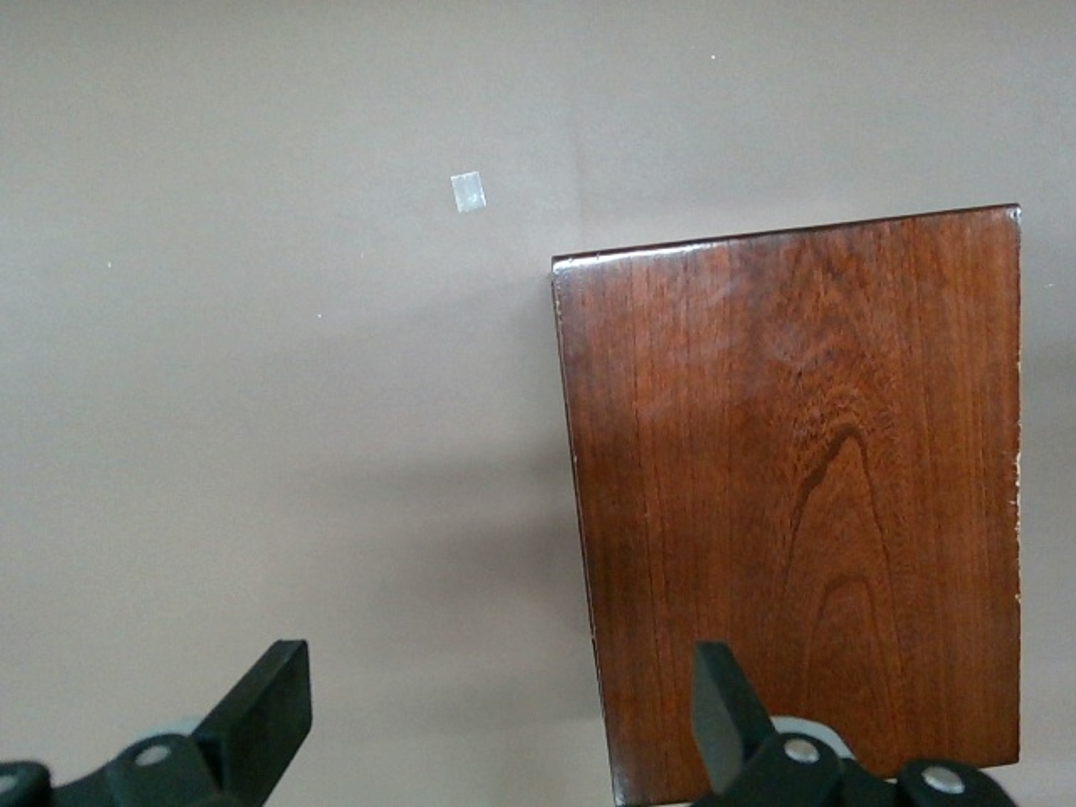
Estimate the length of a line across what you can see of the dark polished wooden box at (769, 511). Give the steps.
Actual size ≈ 25.8 cm
Endpoints: (580, 533), (1018, 483)
Size in pixels = √((1018 − 580)² + (533 − 483)²) = 441 px
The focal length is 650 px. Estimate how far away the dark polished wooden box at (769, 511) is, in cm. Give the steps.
Distance = focal length × actual size ÷ size in pixels = 650 × 25.8 ÷ 441 = 38.0 cm
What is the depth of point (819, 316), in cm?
35.9
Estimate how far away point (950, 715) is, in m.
0.402
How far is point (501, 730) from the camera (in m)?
0.624
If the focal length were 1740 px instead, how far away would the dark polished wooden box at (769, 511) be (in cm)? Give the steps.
Distance = focal length × actual size ÷ size in pixels = 1740 × 25.8 ÷ 441 = 101.8 cm
